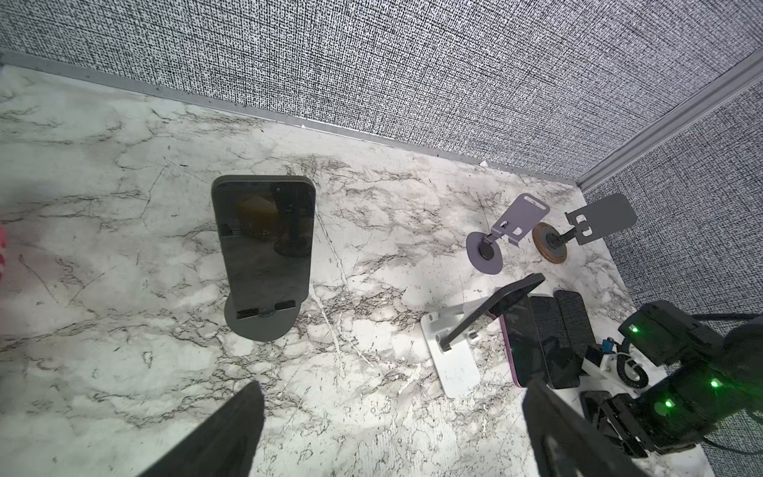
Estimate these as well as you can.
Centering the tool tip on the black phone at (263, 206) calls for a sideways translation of ninety-seven millimetres left.
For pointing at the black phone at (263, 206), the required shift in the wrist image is up.
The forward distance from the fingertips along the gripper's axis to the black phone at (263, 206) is one hundred thirty-five millimetres.
